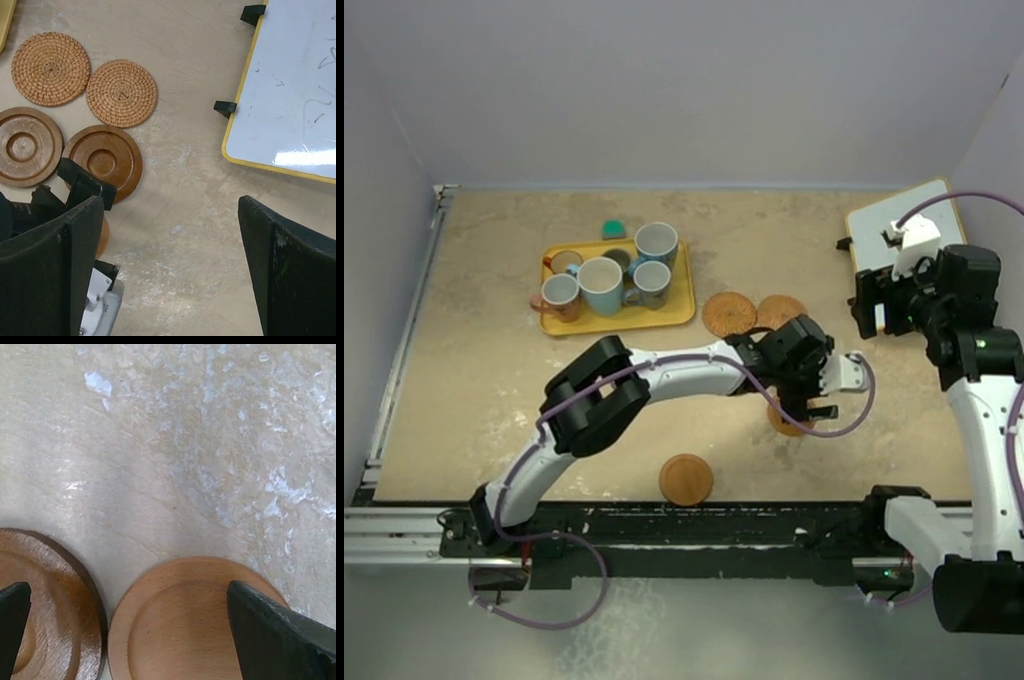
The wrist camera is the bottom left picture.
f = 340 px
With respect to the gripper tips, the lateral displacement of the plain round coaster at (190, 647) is 0.03 m to the right.
